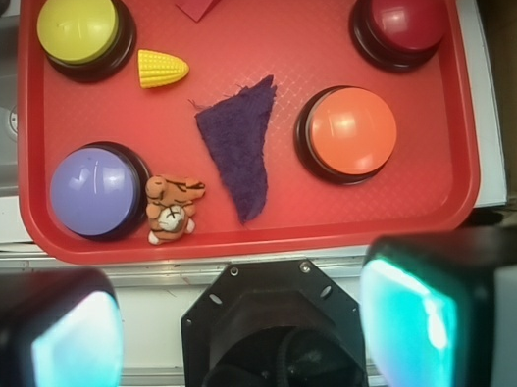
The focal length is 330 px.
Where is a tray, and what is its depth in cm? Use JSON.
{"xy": [456, 177], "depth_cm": 29.3}
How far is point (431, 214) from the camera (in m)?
0.29
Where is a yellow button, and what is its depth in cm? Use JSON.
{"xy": [83, 25], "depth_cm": 25.8}
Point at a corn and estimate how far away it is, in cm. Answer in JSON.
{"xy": [162, 69], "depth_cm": 26.7}
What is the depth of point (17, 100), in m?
0.29
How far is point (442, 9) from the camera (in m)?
0.27
